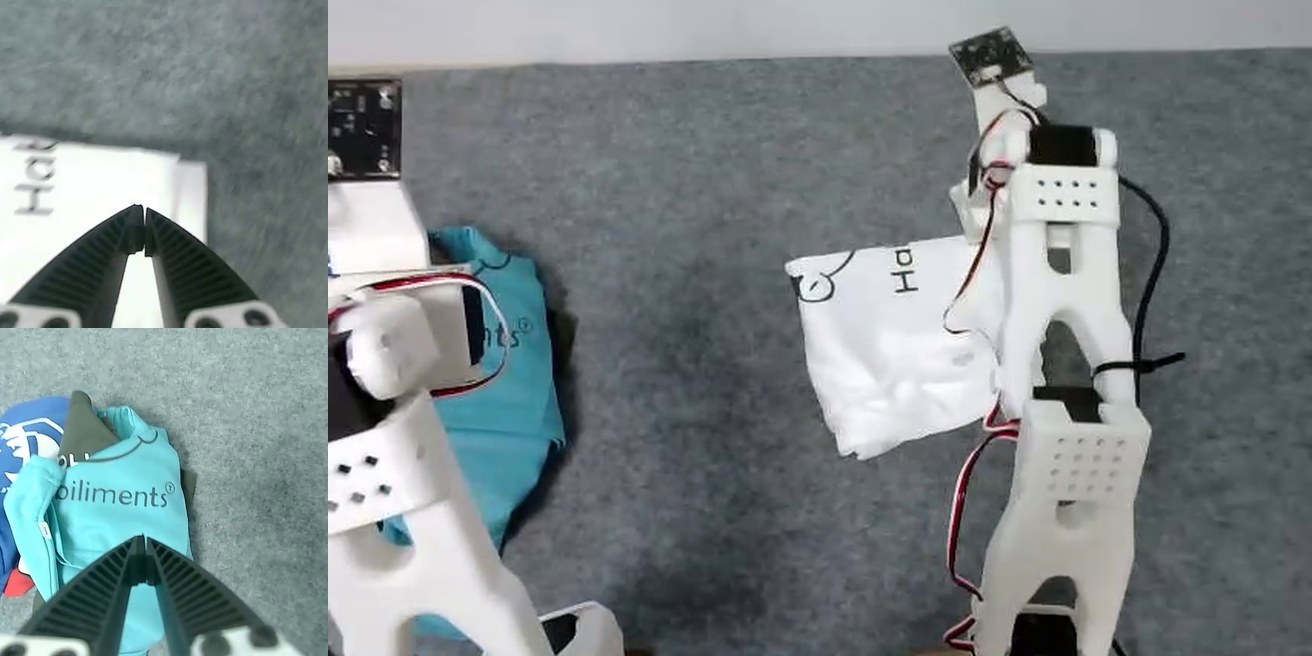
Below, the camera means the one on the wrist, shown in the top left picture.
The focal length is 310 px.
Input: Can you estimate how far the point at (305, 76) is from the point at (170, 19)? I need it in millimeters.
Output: 88 millimeters
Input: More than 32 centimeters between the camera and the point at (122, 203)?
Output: Nope
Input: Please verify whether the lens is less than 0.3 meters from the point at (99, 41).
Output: Yep
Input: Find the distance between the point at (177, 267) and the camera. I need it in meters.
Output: 0.095 meters
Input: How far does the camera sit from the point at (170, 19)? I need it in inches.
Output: 6.9 inches
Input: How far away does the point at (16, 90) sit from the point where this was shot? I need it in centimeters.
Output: 17.2 centimeters
